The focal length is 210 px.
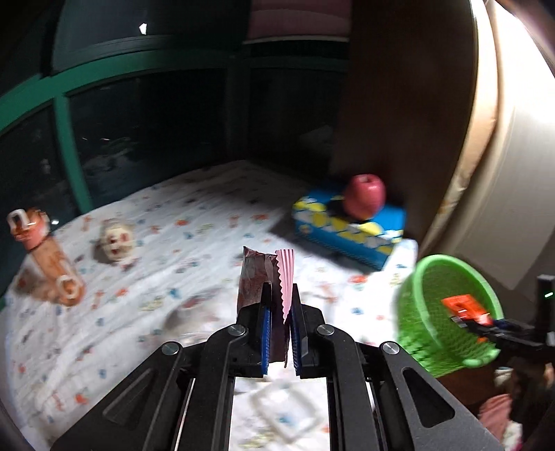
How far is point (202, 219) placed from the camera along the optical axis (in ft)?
1.747

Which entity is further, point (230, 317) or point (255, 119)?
point (255, 119)

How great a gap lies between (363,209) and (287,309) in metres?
0.336

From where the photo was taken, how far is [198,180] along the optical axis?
681 mm

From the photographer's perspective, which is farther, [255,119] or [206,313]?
[255,119]

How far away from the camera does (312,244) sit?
47.7cm

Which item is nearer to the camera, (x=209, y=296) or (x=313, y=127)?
(x=209, y=296)

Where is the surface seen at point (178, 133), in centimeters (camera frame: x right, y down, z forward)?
(-33.4, -34.7, 60.7)

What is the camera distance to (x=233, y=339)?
0.223 ft

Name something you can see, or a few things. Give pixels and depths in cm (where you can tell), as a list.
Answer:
- small skull toy [114, 239]: 36.0 cm
- pink snack wrapper [266, 277]
- red apple [365, 195]: 36.6 cm
- basket [433, 312]: 44.1 cm
- blue tissue box [350, 232]: 40.1 cm
- orange packet [465, 306]

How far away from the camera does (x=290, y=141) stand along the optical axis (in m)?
0.725

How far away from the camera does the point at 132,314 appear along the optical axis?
0.303m

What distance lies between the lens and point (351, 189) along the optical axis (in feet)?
1.256

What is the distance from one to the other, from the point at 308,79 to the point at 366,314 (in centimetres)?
68.8

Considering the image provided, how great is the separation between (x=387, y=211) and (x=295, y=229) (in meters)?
0.223

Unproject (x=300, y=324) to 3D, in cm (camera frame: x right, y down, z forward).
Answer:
(0.9, 3.4, 7.7)

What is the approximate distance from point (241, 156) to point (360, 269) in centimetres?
68.5

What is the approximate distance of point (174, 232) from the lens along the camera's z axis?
486mm
